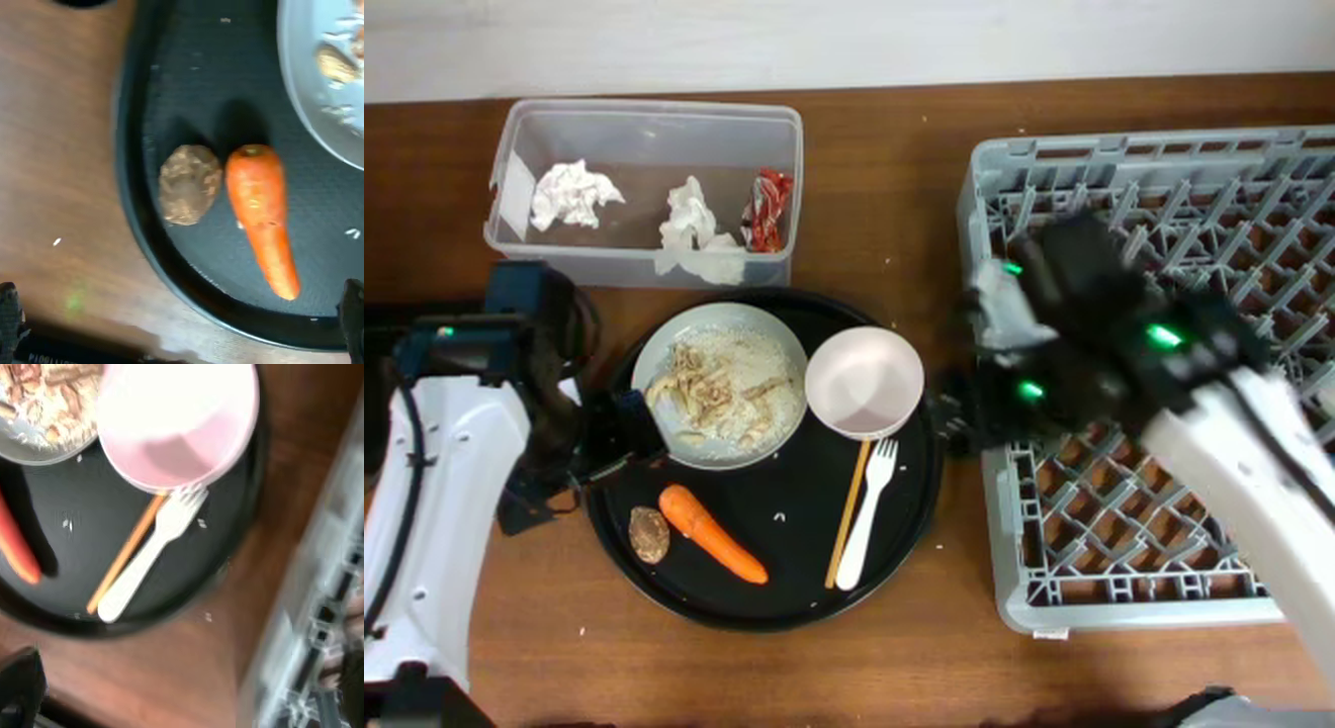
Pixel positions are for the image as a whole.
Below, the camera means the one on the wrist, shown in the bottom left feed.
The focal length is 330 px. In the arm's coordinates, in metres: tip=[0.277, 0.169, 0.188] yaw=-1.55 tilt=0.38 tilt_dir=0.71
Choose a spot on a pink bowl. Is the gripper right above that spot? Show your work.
Pink bowl: at (174, 414)
Where the gripper would land: (249, 555)
Error right in the image: about -0.057 m
Error up in the image: about 0.112 m
Image right, in the arm's axes = (cos(yaw), sin(yaw)) = (cos(-1.55), sin(-1.55)) = (0.021, -1.000)
Image up, in the arm's axes = (-sin(yaw), cos(yaw)) = (1.000, 0.021)
Move = error right * image right + error up * image up = -0.057 * (0.021, -1.000) + 0.112 * (1.000, 0.021) = (0.111, 0.059) m
Goal = tip + move = (0.277, 0.169) + (0.111, 0.059) = (0.388, 0.228) m
Distance to move = sqrt(0.111^2 + 0.059^2) = 0.126 m
Lined up (within 0.02 m)? 0.126 >= 0.02, so no
